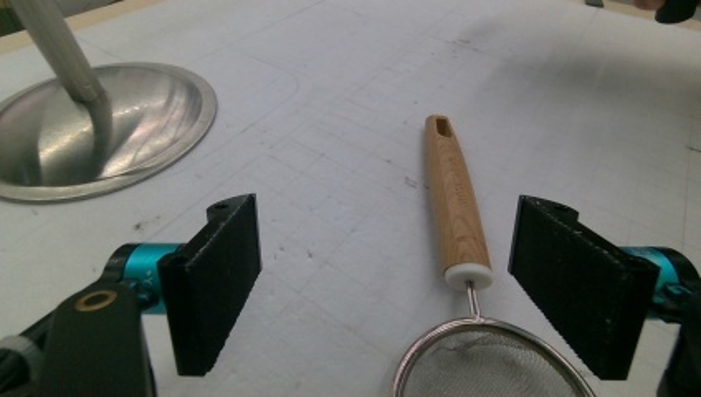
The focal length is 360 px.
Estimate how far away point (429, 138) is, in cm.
22.4
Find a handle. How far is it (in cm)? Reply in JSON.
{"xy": [457, 214], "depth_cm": 17.0}
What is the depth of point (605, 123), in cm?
25.9
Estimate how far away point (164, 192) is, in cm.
19.7
